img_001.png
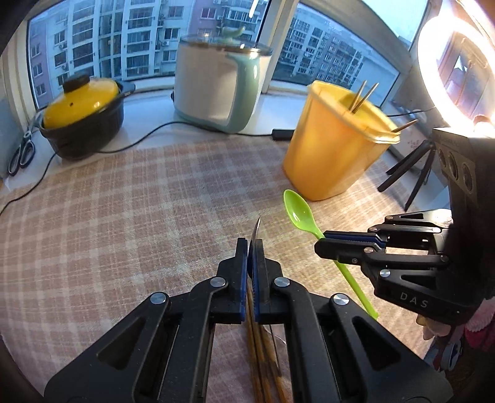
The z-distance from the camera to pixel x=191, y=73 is 24.3 cm.
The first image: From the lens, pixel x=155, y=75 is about 36.8 cm away.
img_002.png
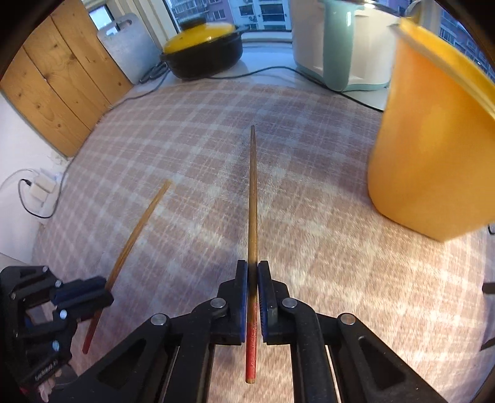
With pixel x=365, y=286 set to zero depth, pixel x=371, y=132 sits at 5.0 cm.
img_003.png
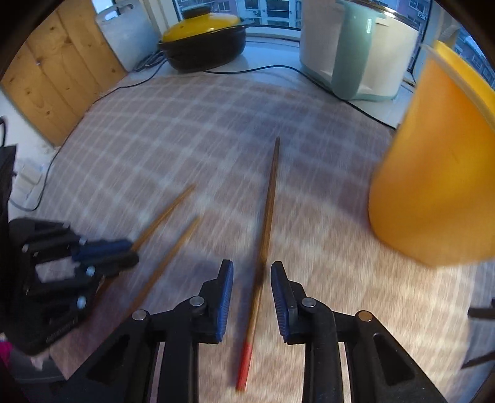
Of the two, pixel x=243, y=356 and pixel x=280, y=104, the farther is pixel x=280, y=104.
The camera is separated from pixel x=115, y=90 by 28.6 cm.
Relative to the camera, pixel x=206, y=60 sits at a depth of 23.1 cm.
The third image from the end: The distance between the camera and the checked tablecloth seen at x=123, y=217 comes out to 18.5 cm.
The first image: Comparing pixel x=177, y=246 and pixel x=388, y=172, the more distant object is pixel x=388, y=172.
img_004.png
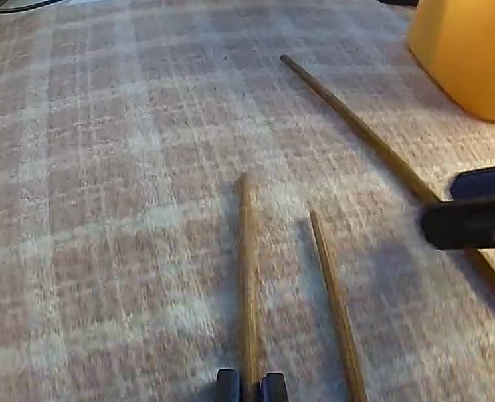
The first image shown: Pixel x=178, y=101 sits 29.4 cm from the camera.
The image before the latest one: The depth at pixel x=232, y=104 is 20.2 cm.
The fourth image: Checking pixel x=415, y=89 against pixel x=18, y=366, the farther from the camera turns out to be pixel x=415, y=89.
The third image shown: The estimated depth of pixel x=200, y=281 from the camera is 13.7 cm.
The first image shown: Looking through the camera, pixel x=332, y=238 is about 14.8 cm away.
